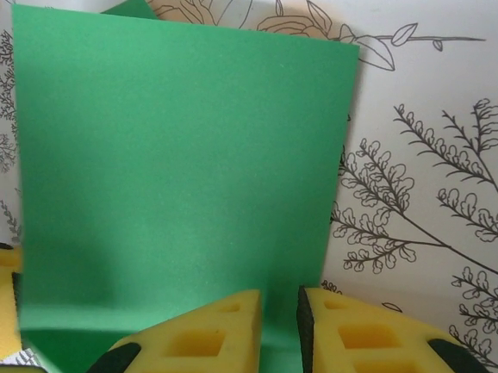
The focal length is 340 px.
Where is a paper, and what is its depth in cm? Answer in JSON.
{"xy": [172, 158], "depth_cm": 9.0}
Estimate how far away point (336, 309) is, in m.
0.07
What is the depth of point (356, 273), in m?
0.09
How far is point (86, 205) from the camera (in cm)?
9.7
